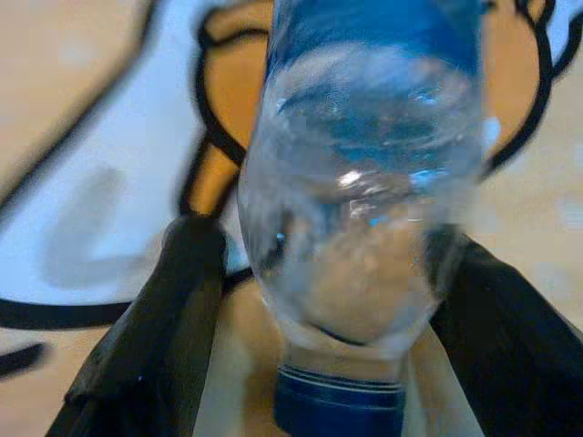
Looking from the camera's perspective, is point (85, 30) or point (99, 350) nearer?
point (99, 350)

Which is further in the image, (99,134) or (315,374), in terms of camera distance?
(99,134)

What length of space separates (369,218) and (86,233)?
75 mm

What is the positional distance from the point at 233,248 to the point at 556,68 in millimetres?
134

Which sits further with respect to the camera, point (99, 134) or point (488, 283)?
point (99, 134)

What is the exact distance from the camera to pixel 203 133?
11.3cm

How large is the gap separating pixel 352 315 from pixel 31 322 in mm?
78

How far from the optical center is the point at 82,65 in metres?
0.11

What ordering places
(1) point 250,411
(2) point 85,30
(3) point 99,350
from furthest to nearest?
1. (2) point 85,30
2. (1) point 250,411
3. (3) point 99,350

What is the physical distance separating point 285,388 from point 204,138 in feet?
0.24

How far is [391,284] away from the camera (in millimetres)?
77

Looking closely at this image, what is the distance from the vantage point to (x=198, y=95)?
0.381ft

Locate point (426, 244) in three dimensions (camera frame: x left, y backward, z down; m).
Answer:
(-0.028, -0.078, 0.005)

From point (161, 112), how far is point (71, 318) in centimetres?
6.3

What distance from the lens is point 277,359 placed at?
0.318 feet

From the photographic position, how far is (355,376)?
79 millimetres

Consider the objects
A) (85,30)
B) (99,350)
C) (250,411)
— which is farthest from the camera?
(85,30)

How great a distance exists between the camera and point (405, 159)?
79 mm

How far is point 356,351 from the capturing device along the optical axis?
0.268ft

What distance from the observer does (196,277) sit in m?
0.07

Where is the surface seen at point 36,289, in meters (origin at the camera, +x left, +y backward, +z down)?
(0.065, -0.093, 0.017)

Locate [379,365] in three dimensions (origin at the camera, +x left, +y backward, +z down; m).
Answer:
(-0.019, -0.082, 0.032)
